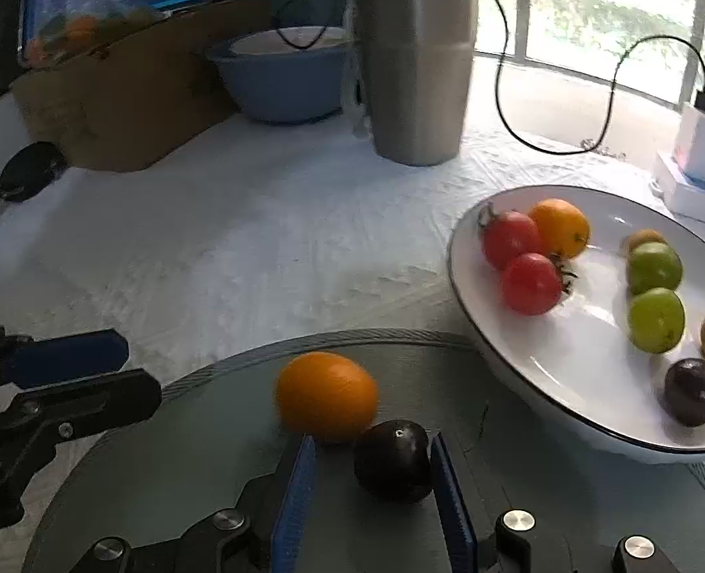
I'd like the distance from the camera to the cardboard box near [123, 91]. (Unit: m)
~0.287 m
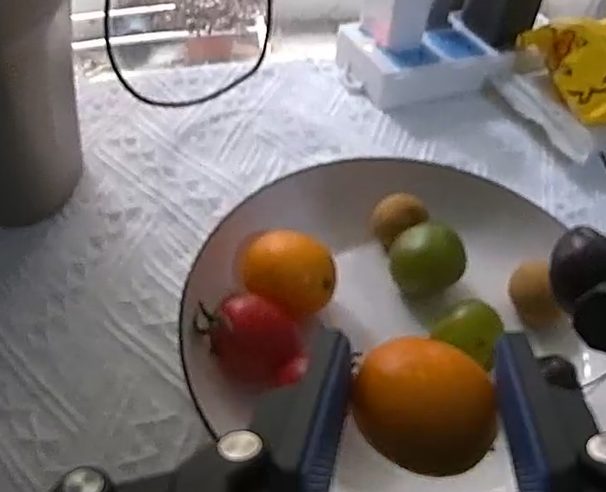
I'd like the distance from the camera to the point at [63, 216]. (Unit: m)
~0.248 m
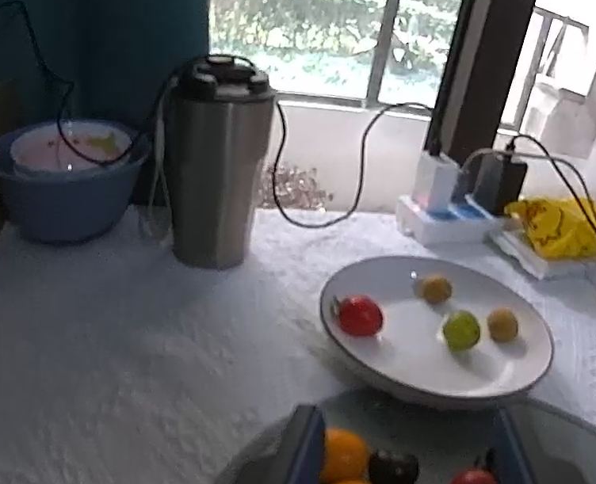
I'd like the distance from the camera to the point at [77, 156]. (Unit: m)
~0.414 m
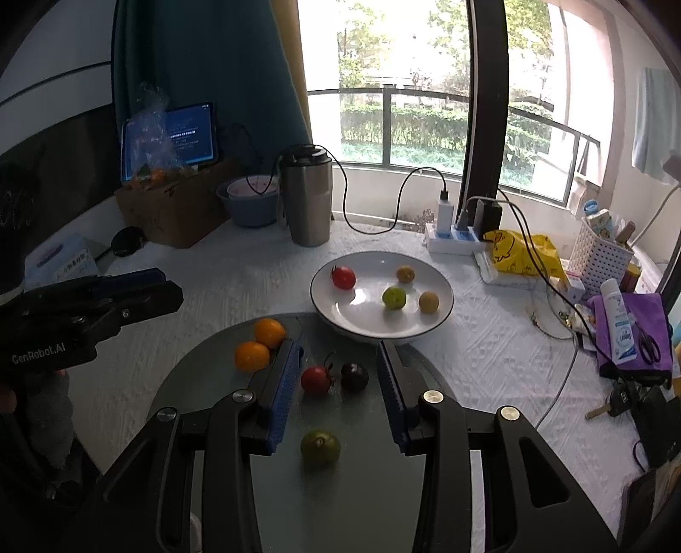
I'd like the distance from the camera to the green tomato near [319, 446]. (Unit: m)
~0.166 m
